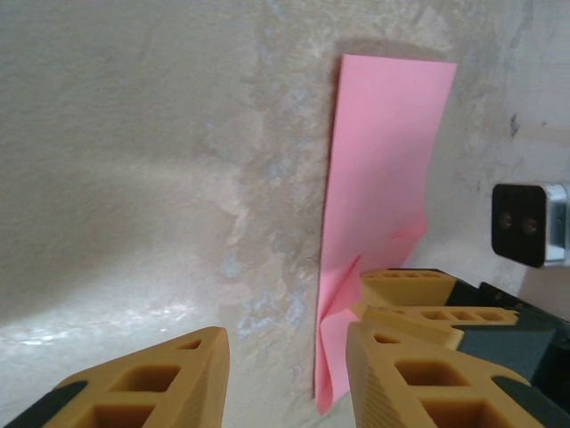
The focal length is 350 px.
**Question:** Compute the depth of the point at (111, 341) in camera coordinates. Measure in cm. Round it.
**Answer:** About 11 centimetres.

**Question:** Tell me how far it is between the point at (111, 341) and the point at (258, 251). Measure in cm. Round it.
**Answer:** About 6 centimetres.

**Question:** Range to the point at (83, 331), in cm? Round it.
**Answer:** About 10 centimetres.

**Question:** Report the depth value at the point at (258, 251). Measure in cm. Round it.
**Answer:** About 14 centimetres.

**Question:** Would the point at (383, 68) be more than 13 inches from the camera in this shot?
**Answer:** No.

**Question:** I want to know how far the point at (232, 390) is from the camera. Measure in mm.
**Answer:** About 159 millimetres.

